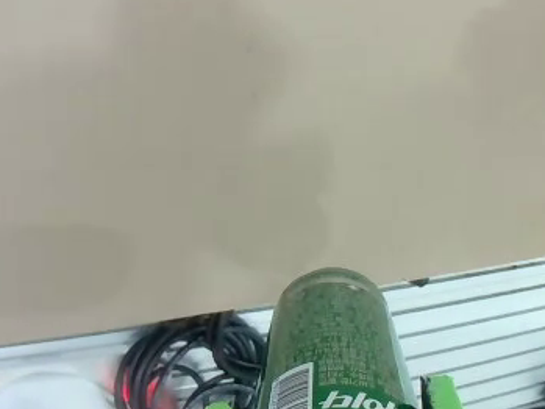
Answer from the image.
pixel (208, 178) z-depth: 29.1 centimetres
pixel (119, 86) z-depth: 25.9 centimetres
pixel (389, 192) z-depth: 33.0 centimetres
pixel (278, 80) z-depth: 28.4 centimetres
